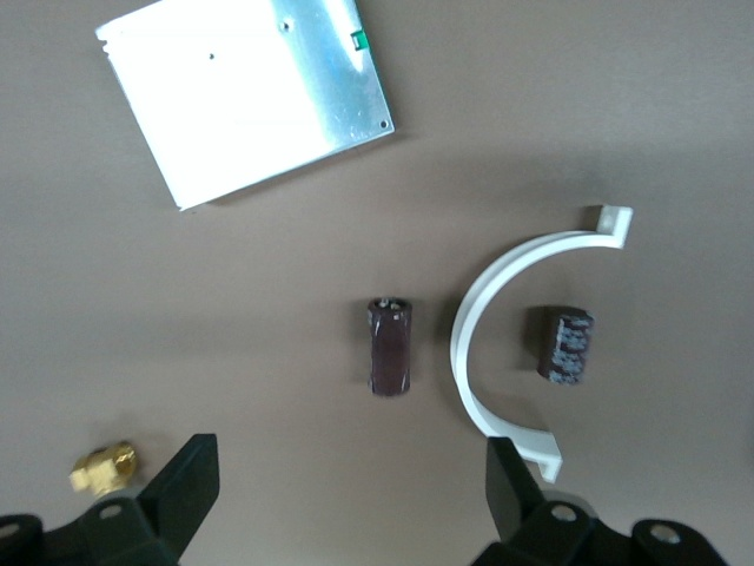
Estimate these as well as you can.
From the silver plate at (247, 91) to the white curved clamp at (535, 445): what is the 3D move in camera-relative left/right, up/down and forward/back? right: 18.1 cm; down: 21.6 cm; forward: 8.7 cm
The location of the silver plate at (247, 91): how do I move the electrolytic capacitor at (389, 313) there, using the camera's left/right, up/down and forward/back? left: 7.5 cm; up: 11.9 cm; back: 5.0 cm
